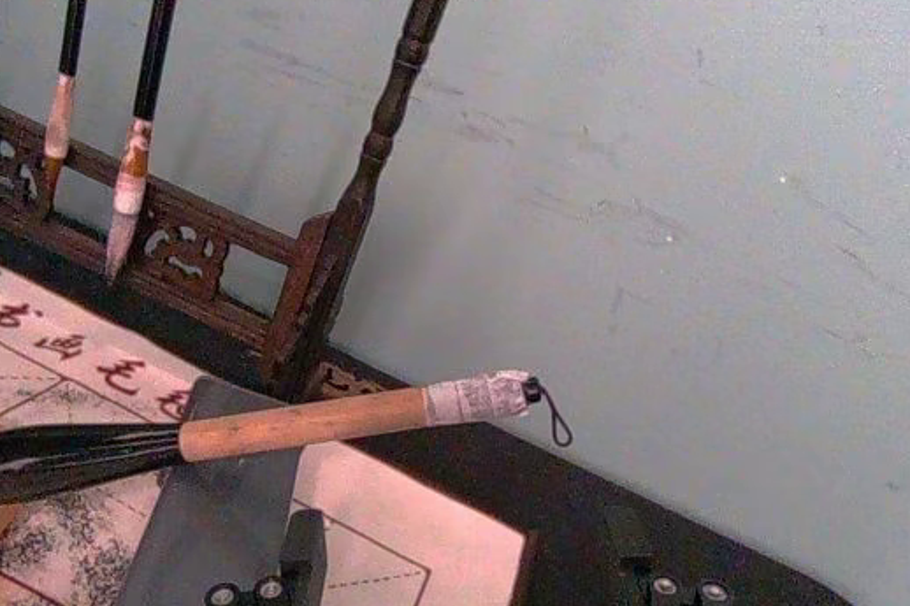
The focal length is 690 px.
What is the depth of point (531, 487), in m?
0.402
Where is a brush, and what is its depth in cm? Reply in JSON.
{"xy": [132, 169], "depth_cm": 30.5}
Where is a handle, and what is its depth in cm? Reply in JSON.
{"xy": [496, 394], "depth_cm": 21.3}
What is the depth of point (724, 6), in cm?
33.7
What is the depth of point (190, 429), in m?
0.221
